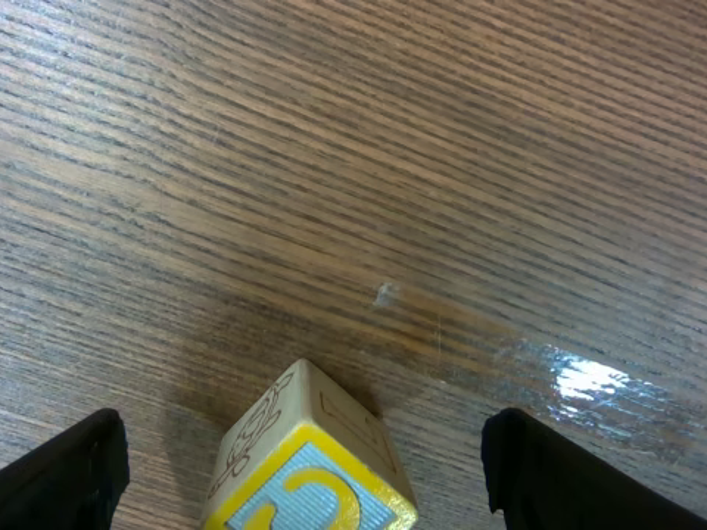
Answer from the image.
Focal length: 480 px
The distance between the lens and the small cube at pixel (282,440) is 8 centimetres.
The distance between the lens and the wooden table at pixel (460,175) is 11 centimetres.
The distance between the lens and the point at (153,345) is 11 centimetres.
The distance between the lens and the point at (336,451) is 8 centimetres.
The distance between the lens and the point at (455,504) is 12 centimetres.
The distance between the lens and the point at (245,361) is 11 centimetres.
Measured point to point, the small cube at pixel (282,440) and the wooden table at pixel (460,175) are 7 centimetres apart.
